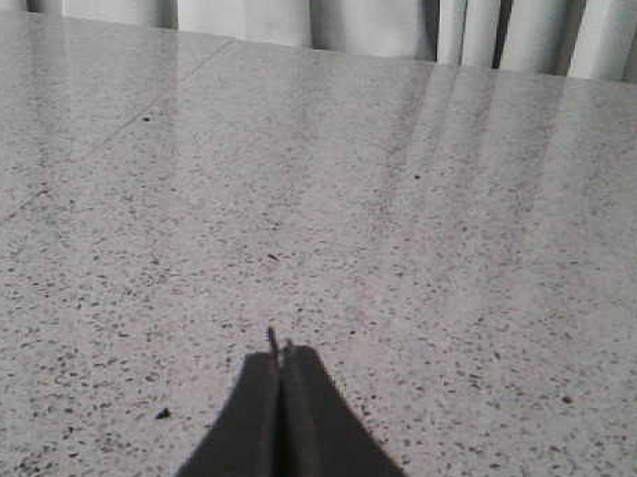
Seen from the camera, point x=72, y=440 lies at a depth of 198 mm.
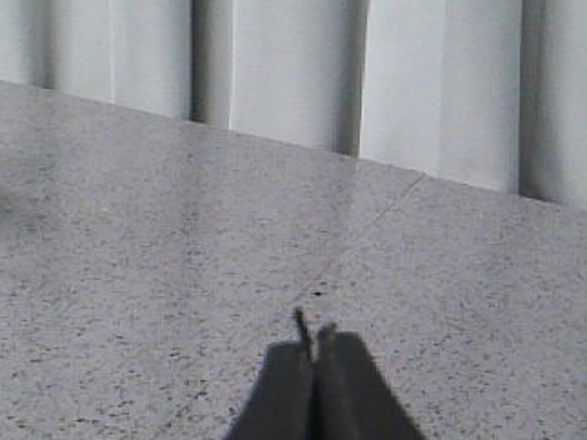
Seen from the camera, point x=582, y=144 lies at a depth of 674 mm.
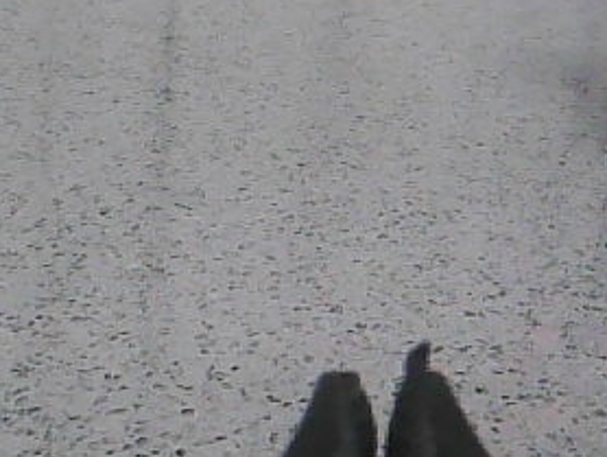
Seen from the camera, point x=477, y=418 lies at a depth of 257 mm.
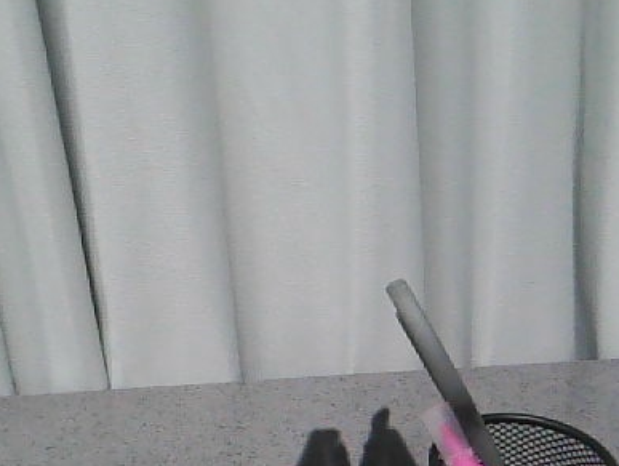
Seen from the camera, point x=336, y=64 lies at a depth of 590 mm.
